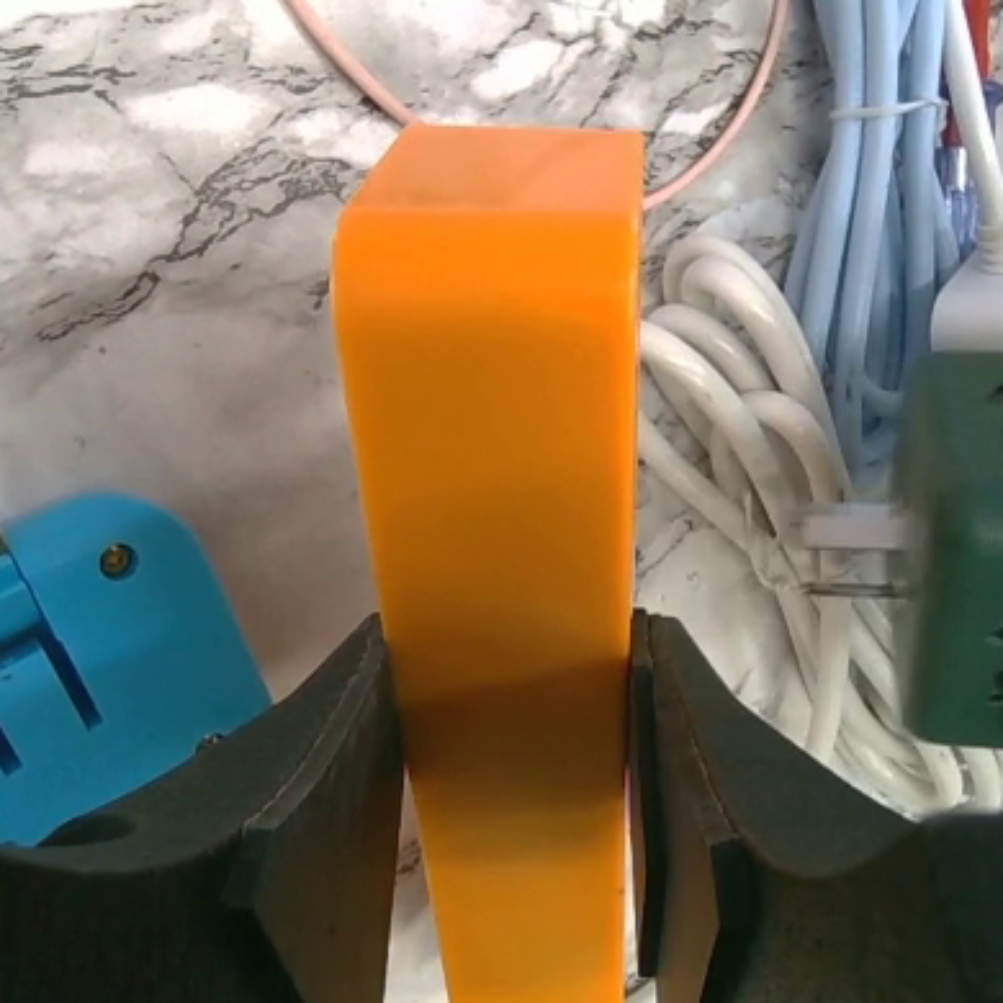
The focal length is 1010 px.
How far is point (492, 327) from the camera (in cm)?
10.0
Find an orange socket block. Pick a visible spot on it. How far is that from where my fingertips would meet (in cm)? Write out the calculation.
Where the fingertips would meet: pixel (525, 639), depth ≈ 14.9 cm
Orange socket block: pixel (487, 243), depth ≈ 9.9 cm
Ahead = object depth − fingertip depth = 9.9 − 14.9 = -5.0 cm
Right of the fingertips ≈ -0.2 cm
Down from the fingertips ≈ -4.5 cm
Total distance = √(ahead² + right² + down²) = √((-5.0)² + (-0.2)² + (-4.5)²) = 6.7 cm
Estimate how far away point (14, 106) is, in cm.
15.2
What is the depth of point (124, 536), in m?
0.15
